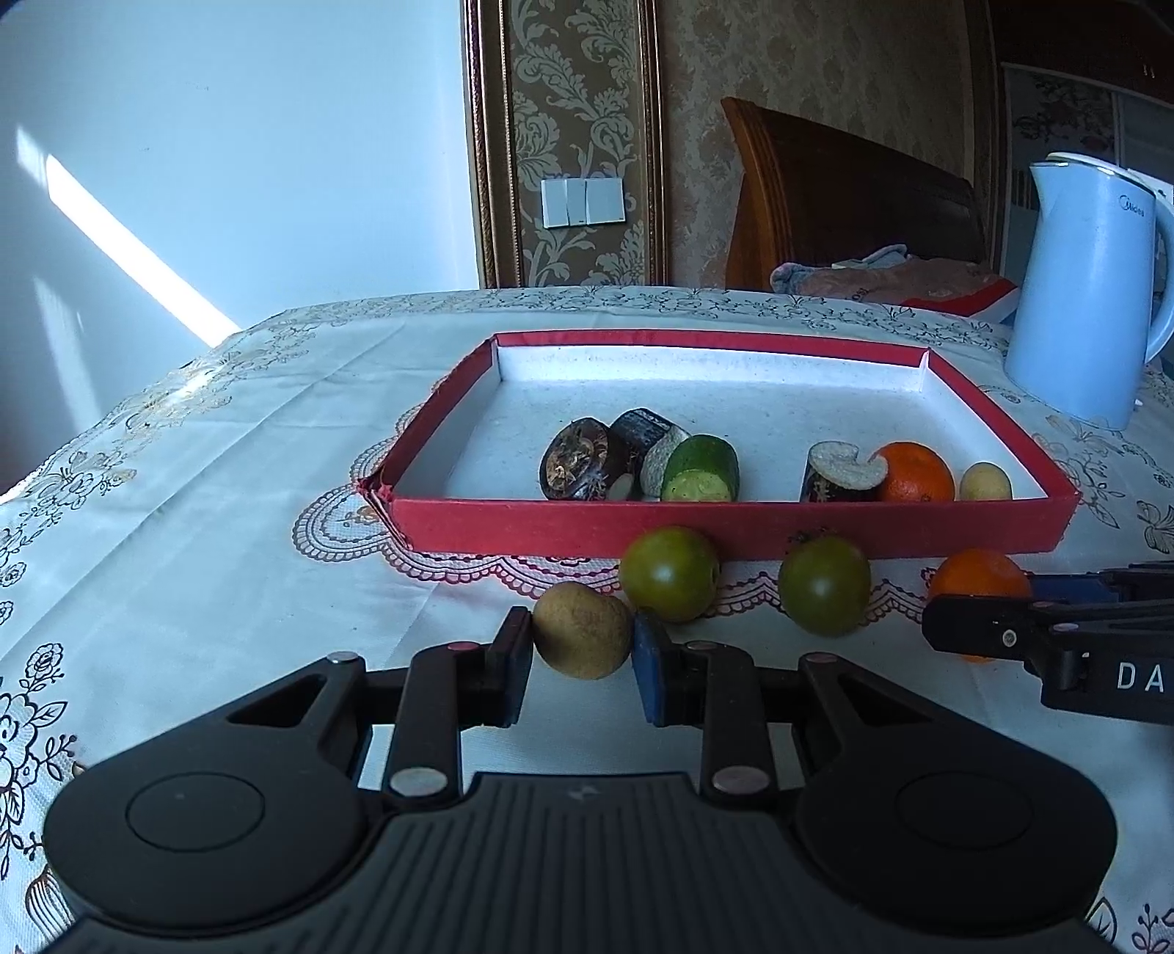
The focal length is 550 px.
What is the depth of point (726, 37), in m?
0.942
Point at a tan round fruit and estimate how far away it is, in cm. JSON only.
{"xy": [580, 627], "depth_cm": 14.2}
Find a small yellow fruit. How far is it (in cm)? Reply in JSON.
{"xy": [984, 481], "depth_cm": 21.0}
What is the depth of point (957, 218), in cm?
171.1
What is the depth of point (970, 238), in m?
1.816
